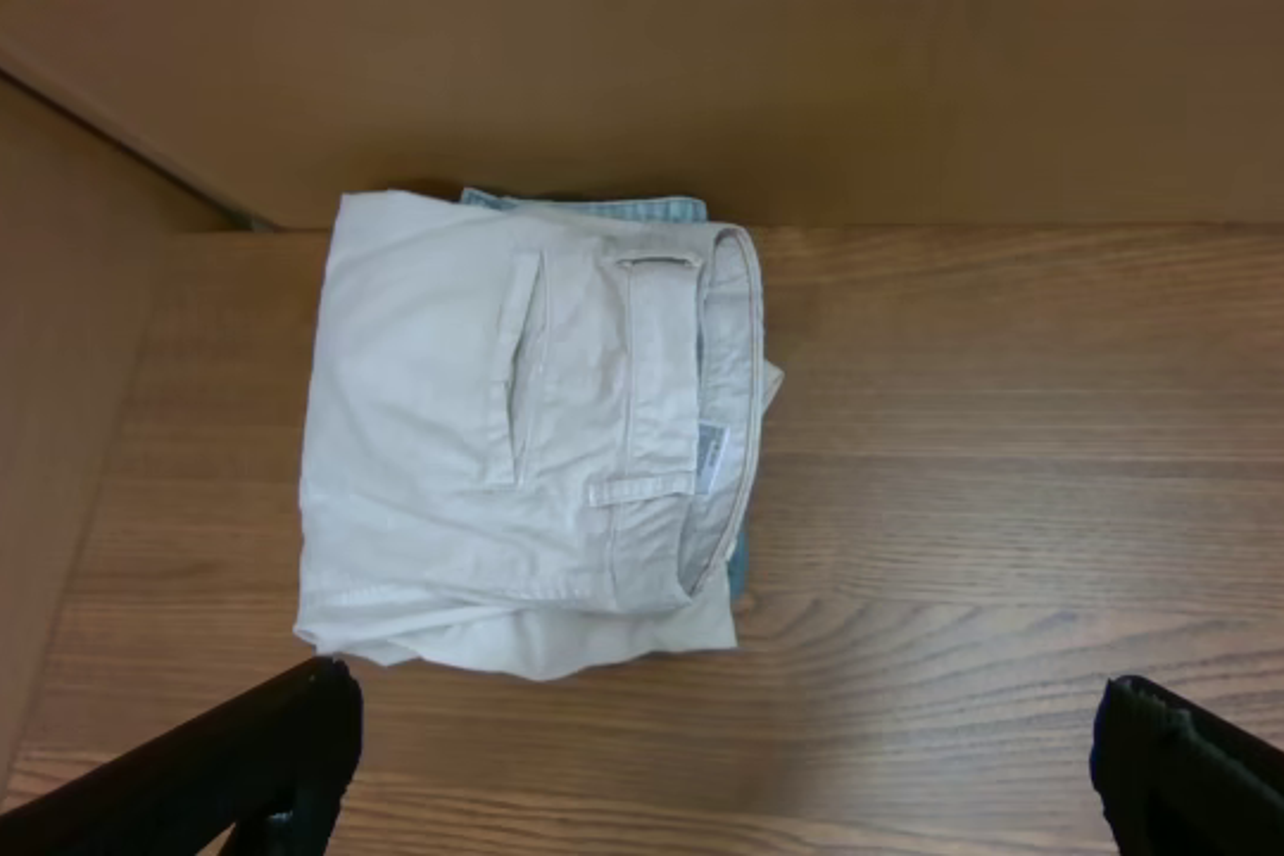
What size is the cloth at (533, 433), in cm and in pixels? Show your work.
Real size ≈ 26.6 cm
Edge pixels: (508, 670), (557, 209)
Size in the image = √((557 - 508)² + (670 - 209)²) = 464 px
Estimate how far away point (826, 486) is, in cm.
48.5
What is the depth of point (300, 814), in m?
0.084
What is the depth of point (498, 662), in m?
0.428
